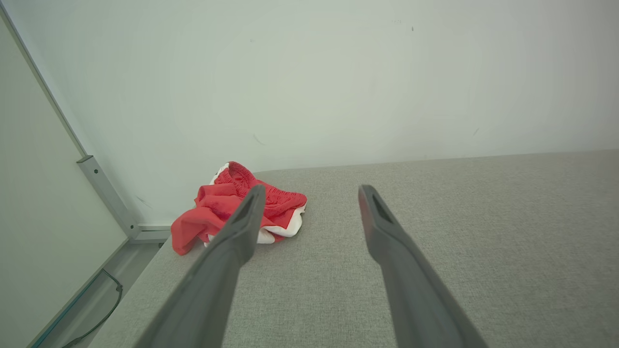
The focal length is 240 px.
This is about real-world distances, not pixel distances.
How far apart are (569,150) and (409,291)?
81.6 centimetres

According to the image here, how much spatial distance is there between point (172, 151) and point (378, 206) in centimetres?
71.2

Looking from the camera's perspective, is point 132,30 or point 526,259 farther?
point 132,30

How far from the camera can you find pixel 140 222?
80.9 centimetres

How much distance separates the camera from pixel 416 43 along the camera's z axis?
19.66 inches

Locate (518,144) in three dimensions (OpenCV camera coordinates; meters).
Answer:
(0.524, -0.054, 0.578)

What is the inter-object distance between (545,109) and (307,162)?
0.583 meters

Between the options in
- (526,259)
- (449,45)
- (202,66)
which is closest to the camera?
(526,259)

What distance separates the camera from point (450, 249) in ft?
0.845

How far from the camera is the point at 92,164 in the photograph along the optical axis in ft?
2.132

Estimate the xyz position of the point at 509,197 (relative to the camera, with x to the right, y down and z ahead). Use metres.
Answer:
(0.276, 0.043, 0.317)

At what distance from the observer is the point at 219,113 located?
1.990 ft

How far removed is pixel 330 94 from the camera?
1.848 feet

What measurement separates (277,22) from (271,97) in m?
0.161

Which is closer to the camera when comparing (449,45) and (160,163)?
(449,45)

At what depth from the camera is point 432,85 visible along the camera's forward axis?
1.752ft

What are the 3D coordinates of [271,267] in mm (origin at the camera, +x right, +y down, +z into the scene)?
(-44, 117, 275)

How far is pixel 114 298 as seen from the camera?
2.191 ft

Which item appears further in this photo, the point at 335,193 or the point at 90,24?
the point at 90,24

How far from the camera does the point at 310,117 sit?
1.939ft

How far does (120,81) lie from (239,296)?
636 millimetres

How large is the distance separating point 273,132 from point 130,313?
0.453 metres

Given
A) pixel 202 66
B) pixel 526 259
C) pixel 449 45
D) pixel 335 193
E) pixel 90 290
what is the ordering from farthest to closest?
pixel 90 290, pixel 202 66, pixel 449 45, pixel 335 193, pixel 526 259
